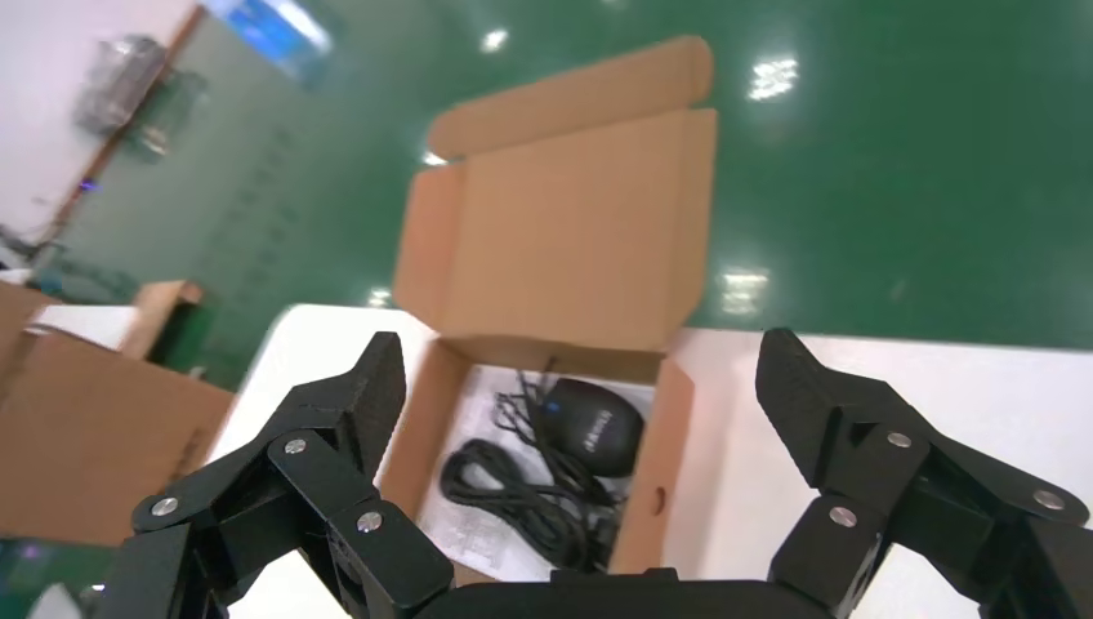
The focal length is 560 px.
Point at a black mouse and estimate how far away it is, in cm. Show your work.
Pixel: (593, 424)
Opposite edges: (581, 462), (600, 387)
Size in the image = √((600 − 581)² + (462 − 387)²) = 77 px
Physical size ≈ 5.3 cm
Depth = focal length × physical size / size in the image = 560 × 5.3 / 77 = 38.5 cm
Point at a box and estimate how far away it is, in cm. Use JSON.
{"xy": [552, 270], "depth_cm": 43.1}
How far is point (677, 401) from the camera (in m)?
0.362
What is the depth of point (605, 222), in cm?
41.8
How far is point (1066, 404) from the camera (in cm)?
26.9
